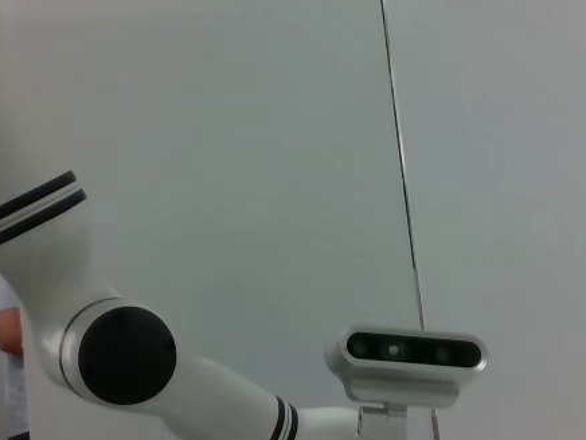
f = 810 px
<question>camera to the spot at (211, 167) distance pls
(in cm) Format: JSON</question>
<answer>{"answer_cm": 82.3}</answer>
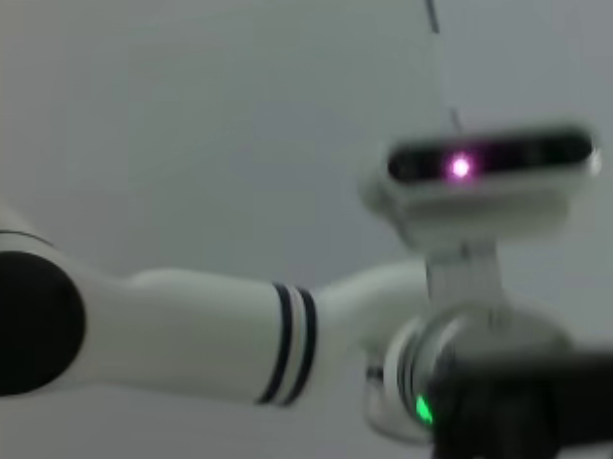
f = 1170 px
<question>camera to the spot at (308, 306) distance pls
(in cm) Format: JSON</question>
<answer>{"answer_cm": 55.1}</answer>
